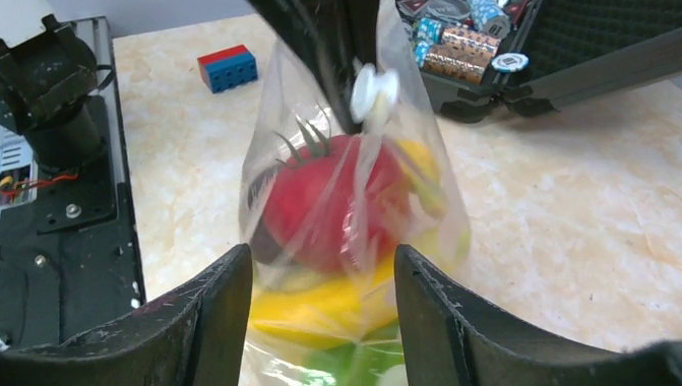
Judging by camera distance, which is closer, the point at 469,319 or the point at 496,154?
the point at 469,319

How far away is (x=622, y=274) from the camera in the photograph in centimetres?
40.2

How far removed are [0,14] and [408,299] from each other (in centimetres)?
38.5

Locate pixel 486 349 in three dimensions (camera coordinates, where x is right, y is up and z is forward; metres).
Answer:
(0.022, -0.024, 0.067)

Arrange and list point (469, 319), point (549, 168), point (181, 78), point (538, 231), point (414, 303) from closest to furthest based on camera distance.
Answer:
point (469, 319) → point (414, 303) → point (538, 231) → point (549, 168) → point (181, 78)

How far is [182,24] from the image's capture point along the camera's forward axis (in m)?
0.714

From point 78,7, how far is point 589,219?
2.415ft

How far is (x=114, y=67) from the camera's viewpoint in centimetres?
59.4

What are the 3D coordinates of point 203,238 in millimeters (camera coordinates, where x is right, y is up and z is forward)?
(-130, -43, 413)

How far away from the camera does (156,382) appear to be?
0.211 feet

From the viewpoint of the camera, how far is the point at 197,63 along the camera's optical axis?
55.2cm

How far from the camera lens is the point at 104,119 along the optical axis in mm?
505

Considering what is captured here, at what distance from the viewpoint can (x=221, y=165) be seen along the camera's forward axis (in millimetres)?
473

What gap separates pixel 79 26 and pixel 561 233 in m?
0.701

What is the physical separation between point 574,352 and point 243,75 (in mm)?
547

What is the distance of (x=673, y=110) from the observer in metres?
0.563

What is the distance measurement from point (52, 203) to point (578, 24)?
62.7 cm

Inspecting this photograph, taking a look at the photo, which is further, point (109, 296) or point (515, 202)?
point (515, 202)

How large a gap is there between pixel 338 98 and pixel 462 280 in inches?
11.43

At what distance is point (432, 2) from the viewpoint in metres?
0.593

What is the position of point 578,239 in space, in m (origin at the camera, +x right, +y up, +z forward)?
(0.230, -0.045, 0.426)

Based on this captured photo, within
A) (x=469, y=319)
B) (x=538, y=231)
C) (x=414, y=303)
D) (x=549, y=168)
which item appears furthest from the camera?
(x=549, y=168)

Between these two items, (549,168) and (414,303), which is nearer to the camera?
(414,303)
